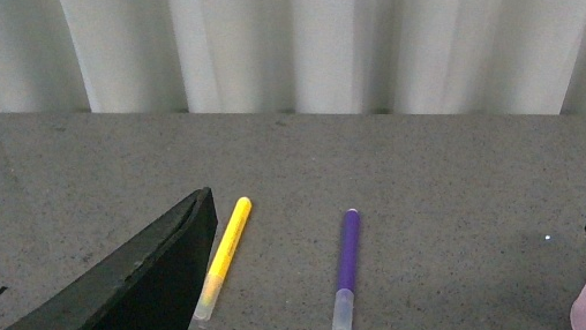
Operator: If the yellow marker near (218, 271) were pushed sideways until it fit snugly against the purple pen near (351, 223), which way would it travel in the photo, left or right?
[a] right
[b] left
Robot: a
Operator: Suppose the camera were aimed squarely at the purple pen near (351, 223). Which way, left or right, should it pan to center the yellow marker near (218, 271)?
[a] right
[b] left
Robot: b
